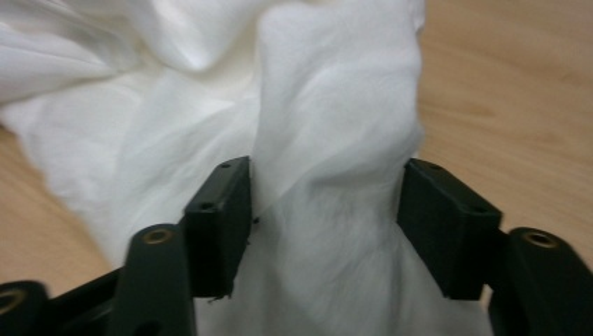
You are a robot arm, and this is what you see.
Could you estimate how far the surface at (541,181) is from the camera? Measure in millimetres. A rough figure will do.
151 mm.
Give me the range from the camera to the surface at (497,104). Measure in millimetres. A rough figure will do.
177 mm.
how far away is the surface at (456,95) from the camera in this shot
Measure in millimetres. A rough figure will do.
180 mm.
